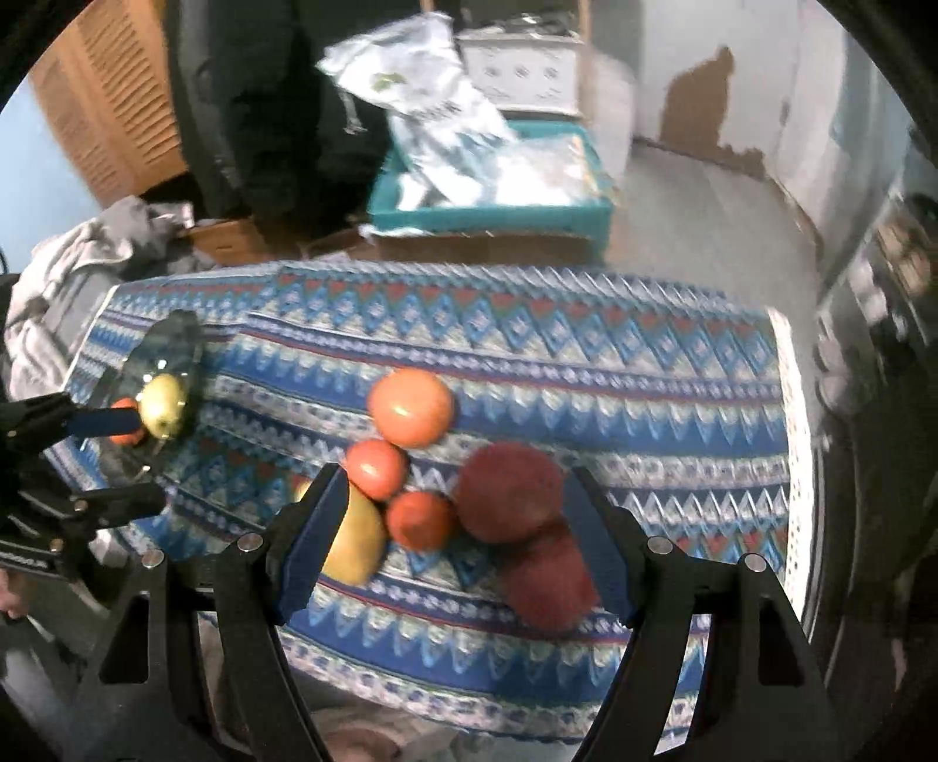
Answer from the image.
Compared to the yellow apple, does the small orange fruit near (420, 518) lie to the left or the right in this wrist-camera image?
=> Right
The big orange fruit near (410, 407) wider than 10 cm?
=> No
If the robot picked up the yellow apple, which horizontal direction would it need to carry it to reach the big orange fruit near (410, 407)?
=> Right
